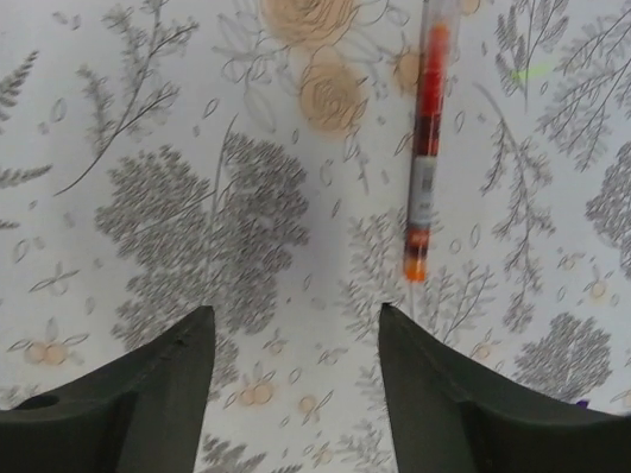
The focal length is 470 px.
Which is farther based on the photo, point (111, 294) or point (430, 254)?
point (430, 254)

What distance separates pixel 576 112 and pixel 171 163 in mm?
191

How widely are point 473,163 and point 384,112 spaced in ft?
0.166

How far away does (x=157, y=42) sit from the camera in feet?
0.605

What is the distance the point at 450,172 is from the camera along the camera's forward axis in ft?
0.728

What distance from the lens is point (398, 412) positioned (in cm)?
11.4

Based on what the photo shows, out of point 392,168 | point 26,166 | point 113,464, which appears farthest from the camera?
point 392,168

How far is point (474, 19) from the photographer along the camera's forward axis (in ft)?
0.687

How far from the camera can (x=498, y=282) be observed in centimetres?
24.0

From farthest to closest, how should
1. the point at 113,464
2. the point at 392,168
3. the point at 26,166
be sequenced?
the point at 392,168
the point at 26,166
the point at 113,464

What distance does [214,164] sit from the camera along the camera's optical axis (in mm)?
198

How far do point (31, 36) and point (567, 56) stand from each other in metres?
0.230

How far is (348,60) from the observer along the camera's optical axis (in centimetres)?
20.1

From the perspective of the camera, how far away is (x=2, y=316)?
192 millimetres

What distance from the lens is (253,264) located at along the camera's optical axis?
0.211m

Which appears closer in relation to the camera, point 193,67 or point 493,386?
point 493,386

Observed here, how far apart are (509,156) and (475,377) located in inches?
6.46

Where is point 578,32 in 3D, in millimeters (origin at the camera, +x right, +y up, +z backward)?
(121, 94, -221)

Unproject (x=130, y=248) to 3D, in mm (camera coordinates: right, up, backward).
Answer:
(-80, -5, -198)

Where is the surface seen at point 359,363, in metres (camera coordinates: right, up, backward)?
(0.022, -0.063, -0.233)

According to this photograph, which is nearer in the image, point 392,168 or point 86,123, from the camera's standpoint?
point 86,123

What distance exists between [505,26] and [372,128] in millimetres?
75

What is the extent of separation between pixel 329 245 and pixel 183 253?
66mm
